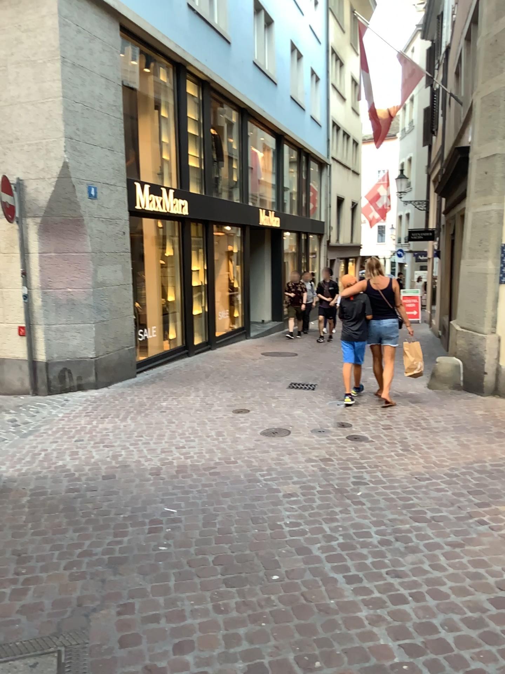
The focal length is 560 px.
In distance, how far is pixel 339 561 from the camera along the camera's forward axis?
273 cm

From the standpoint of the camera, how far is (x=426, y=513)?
129 inches

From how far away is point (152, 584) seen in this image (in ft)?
8.30

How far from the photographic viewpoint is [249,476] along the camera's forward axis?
3941 millimetres

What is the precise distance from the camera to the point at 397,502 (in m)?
3.44

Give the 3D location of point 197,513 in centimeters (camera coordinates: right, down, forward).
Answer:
(-32, 109, 331)

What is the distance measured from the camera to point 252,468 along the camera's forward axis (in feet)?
13.5

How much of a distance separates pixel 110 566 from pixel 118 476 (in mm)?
1270

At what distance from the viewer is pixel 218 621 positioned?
7.40 feet

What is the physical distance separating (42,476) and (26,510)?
0.61 m

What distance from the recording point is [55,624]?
7.38ft

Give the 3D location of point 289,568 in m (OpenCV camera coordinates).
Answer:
(0.18, 1.14, 2.66)

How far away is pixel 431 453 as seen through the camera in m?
4.41

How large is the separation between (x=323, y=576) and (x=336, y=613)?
0.95ft

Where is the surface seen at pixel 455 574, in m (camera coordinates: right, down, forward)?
(0.95, 1.14, 2.60)
